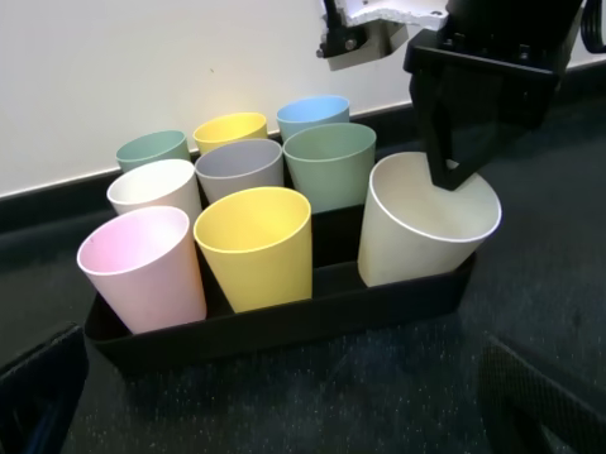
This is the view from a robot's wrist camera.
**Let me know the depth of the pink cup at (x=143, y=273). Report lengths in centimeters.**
roughly 23.8cm

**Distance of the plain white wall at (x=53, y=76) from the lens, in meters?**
roughly 0.436m

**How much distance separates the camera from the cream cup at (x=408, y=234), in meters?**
roughly 0.249m

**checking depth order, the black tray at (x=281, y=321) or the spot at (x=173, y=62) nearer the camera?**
the black tray at (x=281, y=321)

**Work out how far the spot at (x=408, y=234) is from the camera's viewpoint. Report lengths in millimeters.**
roughly 249mm

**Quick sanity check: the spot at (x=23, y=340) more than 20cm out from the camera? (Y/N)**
Y

